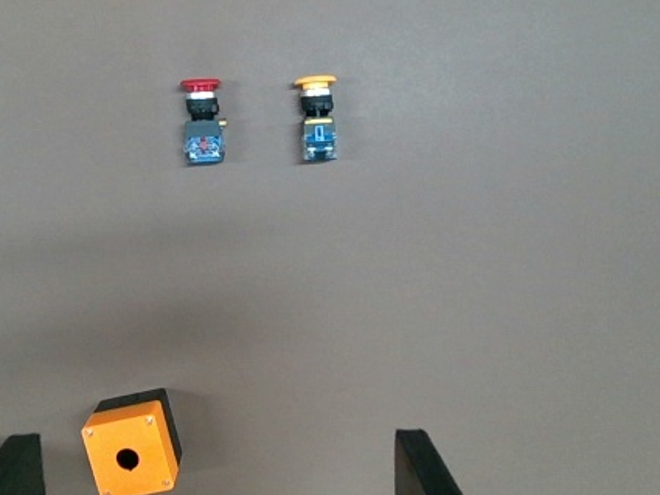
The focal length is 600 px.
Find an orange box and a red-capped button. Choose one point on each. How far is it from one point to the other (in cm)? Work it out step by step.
Orange box: at (128, 435), depth ~ 56.7 cm
Red-capped button: at (198, 83), depth ~ 54.8 cm
Offset across the image ~ 33.6 cm
Depth offset = 56.7 - 54.8 = 1.9 cm
Straight-line distance = sqrt(offset across the image**2 + depth offset**2) = sqrt(33.6**2 + 1.9**2) = 33.7 cm
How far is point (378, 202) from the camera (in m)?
0.59
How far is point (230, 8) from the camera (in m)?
0.56
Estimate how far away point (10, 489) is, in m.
0.13
